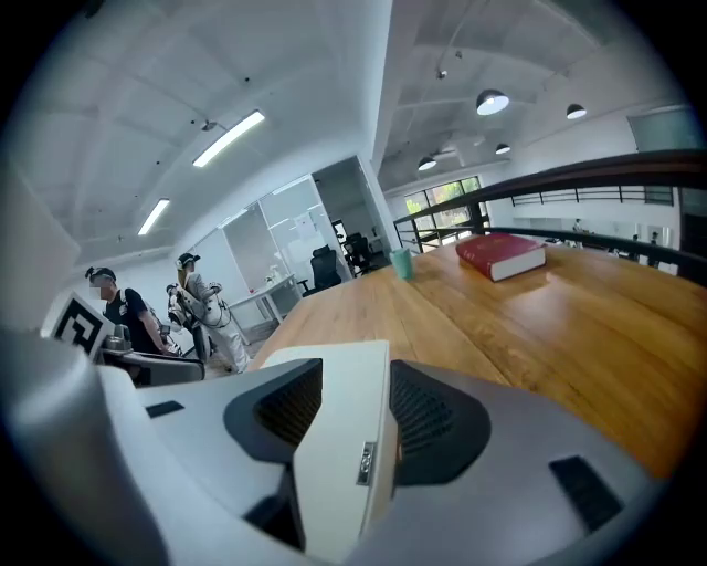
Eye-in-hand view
**distance from camera to pixel (261, 170) in meters? Return JSON.**
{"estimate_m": 2.62}

**Depth estimate for pixel (414, 272), please. Use meters. Return JSON.**
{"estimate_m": 0.61}

**Which lies at a shorter distance from the camera: pixel (285, 160) or pixel (229, 247)? Return JSON.**
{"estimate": "pixel (285, 160)"}

**From where this photo was taken, how far away is pixel (425, 176) in meters? Return JSON.**
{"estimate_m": 4.82}

**Quick one: depth of pixel (402, 168) in meters? Return JSON.**
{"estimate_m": 4.79}

